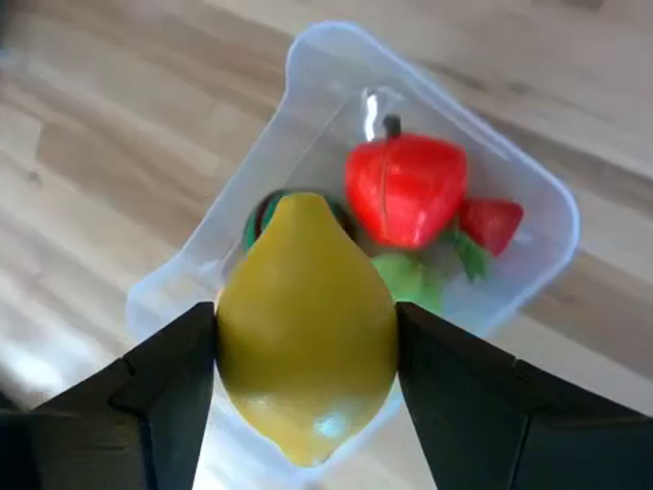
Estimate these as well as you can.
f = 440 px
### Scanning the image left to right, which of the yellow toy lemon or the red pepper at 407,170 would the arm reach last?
the red pepper

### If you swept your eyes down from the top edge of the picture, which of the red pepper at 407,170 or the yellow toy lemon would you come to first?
the red pepper

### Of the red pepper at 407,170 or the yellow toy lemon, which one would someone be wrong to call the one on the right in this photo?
the yellow toy lemon

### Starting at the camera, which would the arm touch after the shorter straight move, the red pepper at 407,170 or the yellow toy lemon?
the yellow toy lemon

